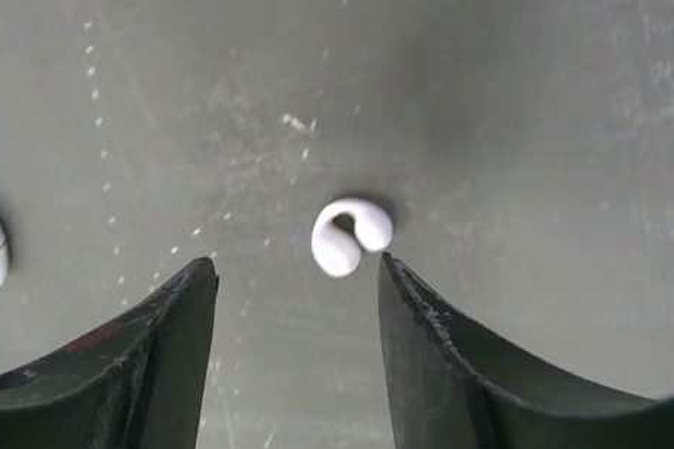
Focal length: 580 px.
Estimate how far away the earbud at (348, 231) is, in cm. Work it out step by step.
Actual span ≈ 2.8 cm
Edges: (315, 257), (380, 208)
Span in pixels = √((380 - 315)² + (257 - 208)²) = 81 px
Depth = focal length · actual span / span in pixels = 580 · 2.8 / 81 = 20.0 cm
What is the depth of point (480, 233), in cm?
18.2
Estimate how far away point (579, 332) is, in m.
0.183
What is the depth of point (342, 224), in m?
0.198
